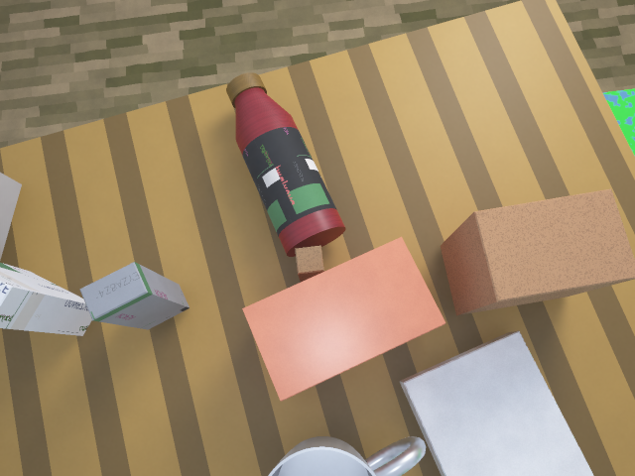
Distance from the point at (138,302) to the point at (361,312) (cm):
13.7
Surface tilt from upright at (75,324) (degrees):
0
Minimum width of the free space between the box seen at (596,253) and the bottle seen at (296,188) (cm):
7.5
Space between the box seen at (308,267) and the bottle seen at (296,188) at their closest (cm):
0.4
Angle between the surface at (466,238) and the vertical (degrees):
0
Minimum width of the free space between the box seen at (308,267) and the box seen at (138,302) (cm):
8.8
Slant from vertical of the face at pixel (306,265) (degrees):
90
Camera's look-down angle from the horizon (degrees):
76
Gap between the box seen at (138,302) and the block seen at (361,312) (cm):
5.4
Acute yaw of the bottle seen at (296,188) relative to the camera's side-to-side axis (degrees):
66
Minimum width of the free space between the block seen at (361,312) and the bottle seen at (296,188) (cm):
3.1
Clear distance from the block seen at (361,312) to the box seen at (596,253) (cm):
2.8
